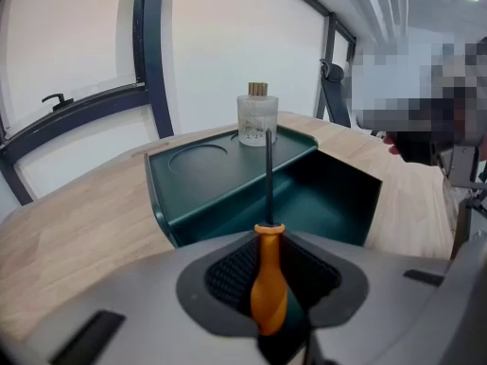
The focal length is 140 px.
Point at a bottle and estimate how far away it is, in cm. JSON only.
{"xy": [258, 118], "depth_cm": 20.3}
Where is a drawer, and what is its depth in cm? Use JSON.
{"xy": [327, 200], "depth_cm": 20.6}
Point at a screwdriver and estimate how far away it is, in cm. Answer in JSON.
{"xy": [269, 286], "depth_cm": 9.6}
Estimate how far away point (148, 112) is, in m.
0.542
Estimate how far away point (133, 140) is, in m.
0.541
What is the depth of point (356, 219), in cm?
17.3
